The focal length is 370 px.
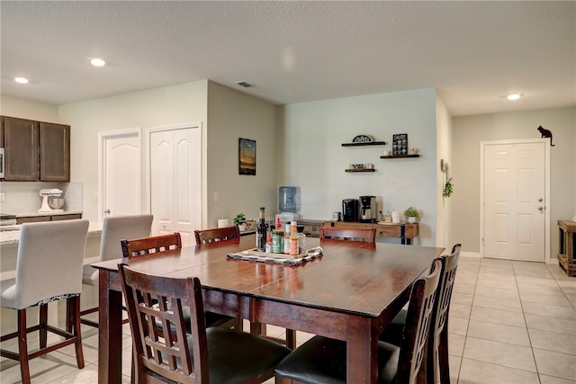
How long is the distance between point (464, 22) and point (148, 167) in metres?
3.76

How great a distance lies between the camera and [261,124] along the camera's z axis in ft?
17.1

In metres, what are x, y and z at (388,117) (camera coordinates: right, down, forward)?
(1.33, -0.99, 4.88)

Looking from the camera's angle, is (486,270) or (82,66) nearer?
(82,66)

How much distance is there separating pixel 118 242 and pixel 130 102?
2.71 m

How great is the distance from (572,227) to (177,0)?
18.0ft

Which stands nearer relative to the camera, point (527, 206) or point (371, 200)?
point (371, 200)

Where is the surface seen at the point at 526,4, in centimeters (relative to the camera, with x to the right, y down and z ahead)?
(163, -128, 251)

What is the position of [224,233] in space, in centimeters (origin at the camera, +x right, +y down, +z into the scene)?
(-48, 31, 279)

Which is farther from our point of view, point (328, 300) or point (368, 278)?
point (368, 278)

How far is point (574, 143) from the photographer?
5.72 m

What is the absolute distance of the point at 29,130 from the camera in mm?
5074

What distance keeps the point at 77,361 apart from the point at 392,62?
12.0 ft

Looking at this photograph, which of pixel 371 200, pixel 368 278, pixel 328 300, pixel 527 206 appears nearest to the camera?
pixel 328 300

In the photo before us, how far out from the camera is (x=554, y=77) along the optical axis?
418 centimetres

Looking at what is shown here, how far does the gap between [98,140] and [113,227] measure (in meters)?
2.99

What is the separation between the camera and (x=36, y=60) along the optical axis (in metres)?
3.60

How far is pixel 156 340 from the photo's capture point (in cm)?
137

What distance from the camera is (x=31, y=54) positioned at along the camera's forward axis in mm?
3422

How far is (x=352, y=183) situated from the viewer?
5129 mm

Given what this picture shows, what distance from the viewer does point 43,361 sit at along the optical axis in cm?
259

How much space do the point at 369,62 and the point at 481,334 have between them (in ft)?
8.78

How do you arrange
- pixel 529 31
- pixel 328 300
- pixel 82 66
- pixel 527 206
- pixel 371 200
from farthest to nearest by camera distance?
pixel 527 206, pixel 371 200, pixel 82 66, pixel 529 31, pixel 328 300
